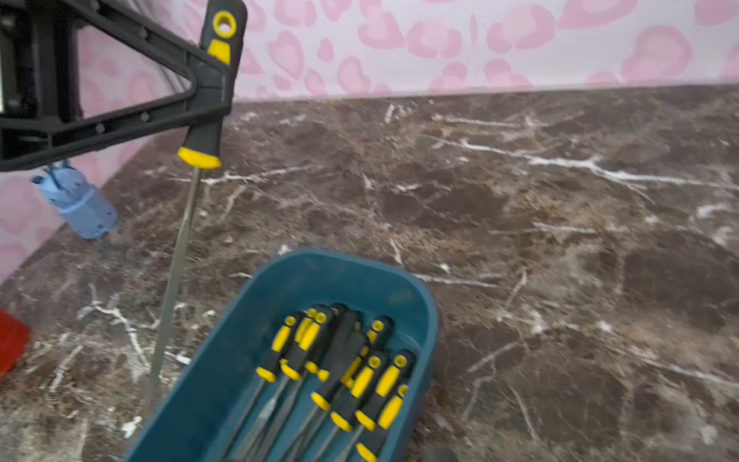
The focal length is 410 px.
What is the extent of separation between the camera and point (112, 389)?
37.3 cm

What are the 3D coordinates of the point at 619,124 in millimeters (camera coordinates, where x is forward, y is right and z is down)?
(450, 249, -99)

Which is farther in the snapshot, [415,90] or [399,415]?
[415,90]

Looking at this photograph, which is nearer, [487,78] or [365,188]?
[365,188]

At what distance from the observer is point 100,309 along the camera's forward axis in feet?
1.501

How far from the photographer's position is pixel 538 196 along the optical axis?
410 mm

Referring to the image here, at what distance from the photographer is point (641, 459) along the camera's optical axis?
0.252 metres

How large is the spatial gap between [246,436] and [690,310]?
0.335m

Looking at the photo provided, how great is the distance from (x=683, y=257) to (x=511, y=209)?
0.129m

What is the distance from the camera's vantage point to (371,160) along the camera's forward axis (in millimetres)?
518

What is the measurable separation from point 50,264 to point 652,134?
0.773m

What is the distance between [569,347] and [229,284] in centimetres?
32.5

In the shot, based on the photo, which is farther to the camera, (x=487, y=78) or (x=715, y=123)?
(x=487, y=78)

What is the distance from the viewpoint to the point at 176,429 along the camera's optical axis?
0.911 ft

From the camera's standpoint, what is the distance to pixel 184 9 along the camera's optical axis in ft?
2.310

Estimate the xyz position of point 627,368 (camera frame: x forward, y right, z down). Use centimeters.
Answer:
(28.8, 16.9, 8.7)

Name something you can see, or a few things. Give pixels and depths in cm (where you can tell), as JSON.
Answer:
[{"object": "file", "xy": [186, 216]}, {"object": "table", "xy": [626, 264], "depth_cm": 34.1}]

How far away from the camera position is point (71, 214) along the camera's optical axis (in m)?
0.540
